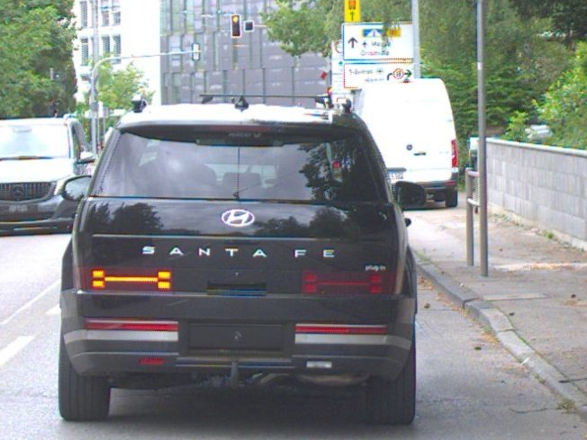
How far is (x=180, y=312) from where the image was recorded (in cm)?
1521

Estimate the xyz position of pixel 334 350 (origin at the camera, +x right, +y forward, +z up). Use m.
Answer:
(0.20, 15.21, -0.64)

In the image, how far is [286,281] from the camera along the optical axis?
1520 centimetres

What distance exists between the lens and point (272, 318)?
15.2 meters

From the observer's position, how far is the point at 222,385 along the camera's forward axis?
52.2 feet

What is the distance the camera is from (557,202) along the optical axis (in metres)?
45.0

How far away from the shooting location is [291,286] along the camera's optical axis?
1525 centimetres

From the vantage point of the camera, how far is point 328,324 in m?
15.2

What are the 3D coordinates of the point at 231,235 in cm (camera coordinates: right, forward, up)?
(-30, 1514, -7)

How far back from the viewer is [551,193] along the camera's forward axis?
1825 inches

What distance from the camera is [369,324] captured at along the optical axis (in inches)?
599

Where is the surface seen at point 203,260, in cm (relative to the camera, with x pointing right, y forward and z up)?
(-44, 1515, -20)
